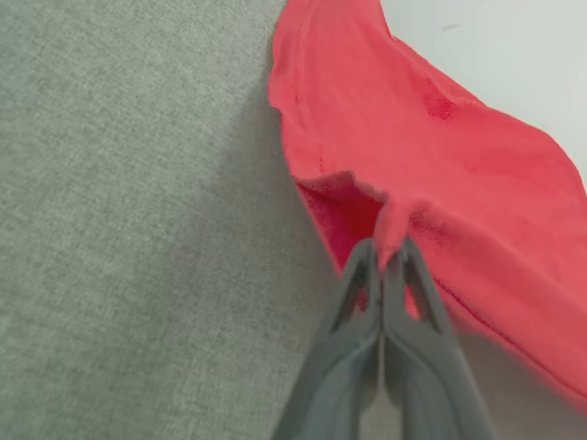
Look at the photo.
Operator: Tell me how far into the scene the spot at pixel 41,333 sits, measured from the camera. Tell me briefly.
Robot: Looks like 0.132 m.
Operator: Tell me how far into the scene the spot at pixel 560,14 sits, measured from the camera. Tell me briefly.
Robot: Looks like 0.468 m.
Operator: Tell me how far into the scene the spot at pixel 148,166 sits, measured from the camera. Tell me briefly.
Robot: Looks like 0.173 m.
